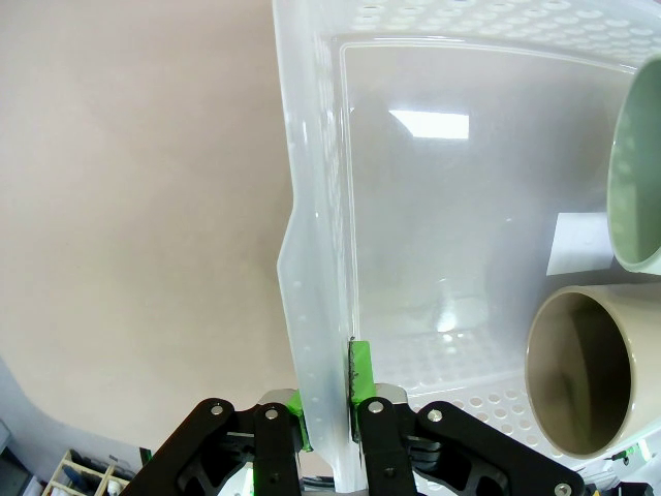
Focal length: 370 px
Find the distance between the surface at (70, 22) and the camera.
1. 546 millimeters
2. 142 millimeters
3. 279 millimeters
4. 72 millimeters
2. 142 millimeters
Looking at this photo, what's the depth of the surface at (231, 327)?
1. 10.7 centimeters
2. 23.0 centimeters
2. 23.0 centimeters
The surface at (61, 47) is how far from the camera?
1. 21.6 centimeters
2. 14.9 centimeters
2. 14.9 centimeters
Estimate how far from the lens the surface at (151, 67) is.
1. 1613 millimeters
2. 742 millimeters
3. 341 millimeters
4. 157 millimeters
4. 157 millimeters
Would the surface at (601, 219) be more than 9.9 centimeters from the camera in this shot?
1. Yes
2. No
1. Yes
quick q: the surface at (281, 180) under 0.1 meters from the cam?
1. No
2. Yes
1. No
